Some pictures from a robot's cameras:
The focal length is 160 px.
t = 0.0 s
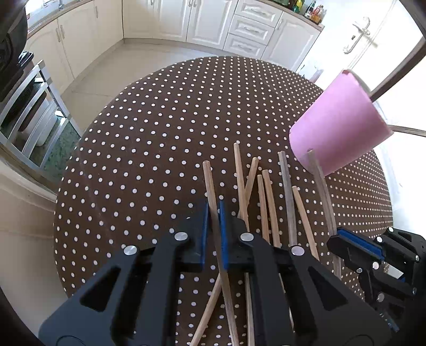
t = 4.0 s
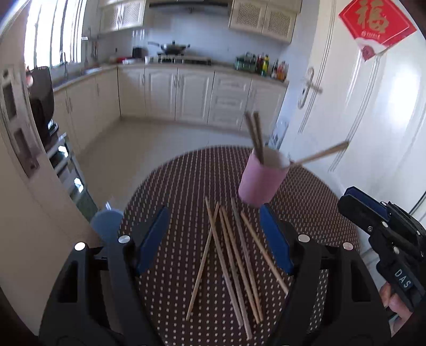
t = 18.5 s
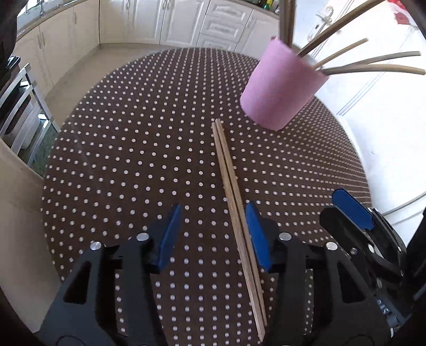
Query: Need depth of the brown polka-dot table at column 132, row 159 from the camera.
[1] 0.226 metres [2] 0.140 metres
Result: [2] 0.140 metres
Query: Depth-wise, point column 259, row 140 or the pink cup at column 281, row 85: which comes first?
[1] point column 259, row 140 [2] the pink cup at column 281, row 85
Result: [2] the pink cup at column 281, row 85
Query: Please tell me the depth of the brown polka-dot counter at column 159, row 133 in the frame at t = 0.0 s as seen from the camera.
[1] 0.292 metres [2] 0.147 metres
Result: [2] 0.147 metres
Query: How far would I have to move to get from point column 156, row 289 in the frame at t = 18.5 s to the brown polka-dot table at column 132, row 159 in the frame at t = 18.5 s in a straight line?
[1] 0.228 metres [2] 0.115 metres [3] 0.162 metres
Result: [2] 0.115 metres
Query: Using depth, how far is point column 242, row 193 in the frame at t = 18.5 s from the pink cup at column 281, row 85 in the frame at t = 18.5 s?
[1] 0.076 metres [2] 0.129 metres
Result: [2] 0.129 metres
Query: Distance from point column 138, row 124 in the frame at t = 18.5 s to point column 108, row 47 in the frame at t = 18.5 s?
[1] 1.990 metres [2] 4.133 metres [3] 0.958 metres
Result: [1] 1.990 metres
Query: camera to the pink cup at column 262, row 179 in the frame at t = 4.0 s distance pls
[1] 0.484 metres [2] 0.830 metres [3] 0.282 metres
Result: [3] 0.282 metres
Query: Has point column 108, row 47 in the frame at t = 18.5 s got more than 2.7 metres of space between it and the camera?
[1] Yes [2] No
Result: [2] No
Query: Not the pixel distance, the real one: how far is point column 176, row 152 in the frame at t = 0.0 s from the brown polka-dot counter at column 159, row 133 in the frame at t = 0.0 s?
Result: 0.027 metres.
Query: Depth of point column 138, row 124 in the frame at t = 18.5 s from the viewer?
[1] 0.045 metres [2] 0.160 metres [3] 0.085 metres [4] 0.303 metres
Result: [2] 0.160 metres
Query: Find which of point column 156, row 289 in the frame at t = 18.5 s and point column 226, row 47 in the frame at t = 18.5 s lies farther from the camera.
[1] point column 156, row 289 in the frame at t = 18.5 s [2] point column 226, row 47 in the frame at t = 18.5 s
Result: [2] point column 226, row 47 in the frame at t = 18.5 s
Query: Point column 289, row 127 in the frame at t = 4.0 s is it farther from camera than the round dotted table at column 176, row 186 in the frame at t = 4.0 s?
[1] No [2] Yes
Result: [2] Yes
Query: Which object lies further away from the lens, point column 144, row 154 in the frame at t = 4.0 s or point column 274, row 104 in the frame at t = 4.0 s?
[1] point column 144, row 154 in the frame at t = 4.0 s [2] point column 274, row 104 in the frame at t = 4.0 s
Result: [2] point column 274, row 104 in the frame at t = 4.0 s
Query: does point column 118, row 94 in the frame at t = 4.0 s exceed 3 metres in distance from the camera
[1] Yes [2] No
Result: [2] No
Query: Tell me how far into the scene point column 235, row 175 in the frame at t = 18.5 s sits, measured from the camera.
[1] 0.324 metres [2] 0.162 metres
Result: [2] 0.162 metres
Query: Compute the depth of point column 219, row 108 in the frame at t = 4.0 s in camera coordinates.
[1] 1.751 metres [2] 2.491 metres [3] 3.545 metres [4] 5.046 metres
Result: [1] 1.751 metres
